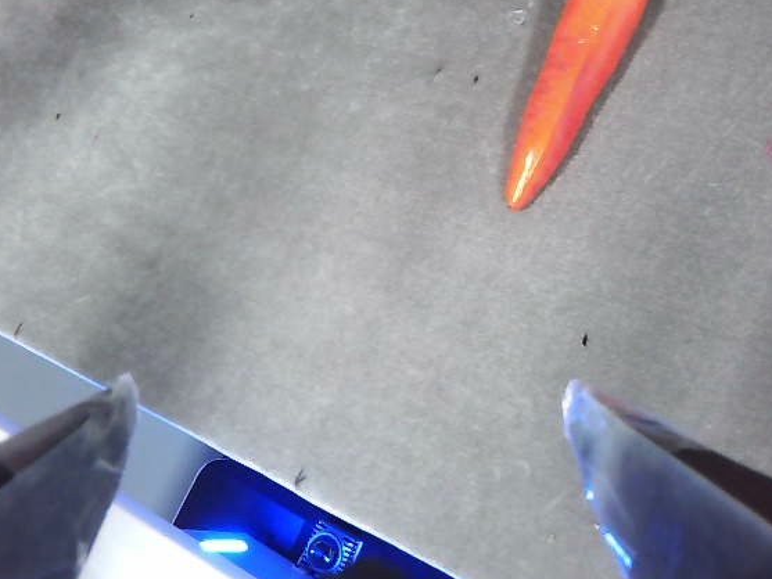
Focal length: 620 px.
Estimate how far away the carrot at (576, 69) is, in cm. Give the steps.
Actual span ≈ 3.5 cm
Edge pixels: (546, 53), (605, 84)
Span in the image = √((605 − 546)² + (84 − 53)²) = 67 px
Depth = focal length × actual span / span in the image = 620 × 3.5 / 67 = 32.4 cm
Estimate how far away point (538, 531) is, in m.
0.293
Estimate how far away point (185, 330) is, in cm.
37.4
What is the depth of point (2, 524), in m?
0.087
